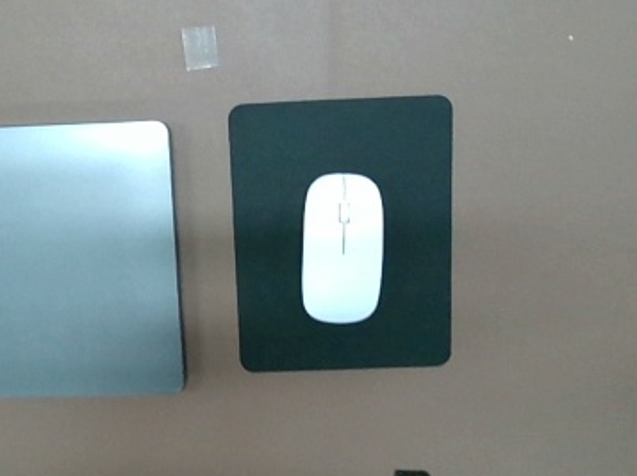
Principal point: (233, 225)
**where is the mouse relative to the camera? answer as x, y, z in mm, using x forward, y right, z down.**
(526, 82, 38)

